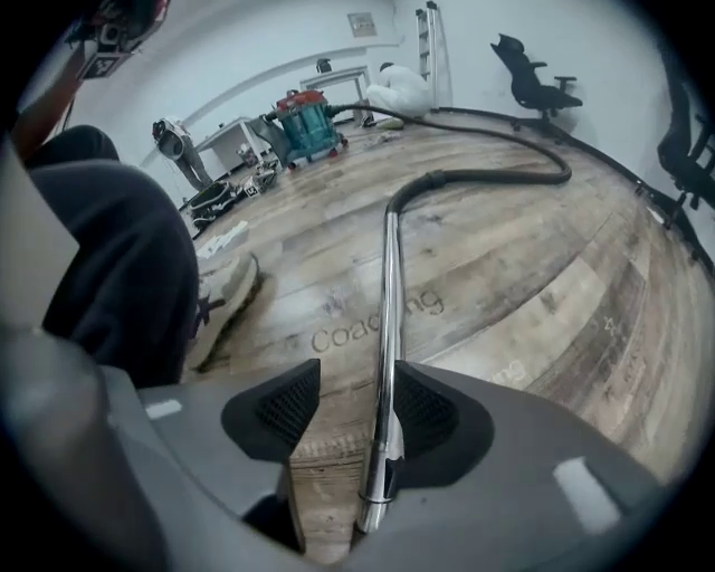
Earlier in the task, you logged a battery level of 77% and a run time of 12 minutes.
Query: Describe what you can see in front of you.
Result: A shiny metal pipe runs between the two dark gripper pads and joins a long black hose that curves across a wood-look floor to a teal and red machine on wheels. Dark office chairs are on the right, a ladder leans against the pale wall at the back, and a person's leg and shoe are on the left. Some dark items lie on the floor near the machine.
Query: i need the depth for the spot at pixel (x=464, y=315)
Tell me briefly.
Result: About 20.6 cm.
Query: How much distance separates the camera from the spot at pixel (x=371, y=158)? Tell me briefly.
Result: The spot at pixel (x=371, y=158) sits about 68.7 cm away.
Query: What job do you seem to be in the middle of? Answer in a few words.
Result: Vacuuming the floor
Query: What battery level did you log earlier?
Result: The battery level logged earlier was 77%.
Query: Verify: the spot at pixel (x=250, y=161) has smaller depth from the camera than the hose @ (x=492, y=177). (yes/no)
Result: No
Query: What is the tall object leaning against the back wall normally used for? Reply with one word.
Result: Climbing
Query: If you stretched a string from the hose @ (x=492, y=177) straight to the spot at pixel (x=250, y=161), how long would it be? Tell me briefly.
Result: Somewhere around 284.5 cm.
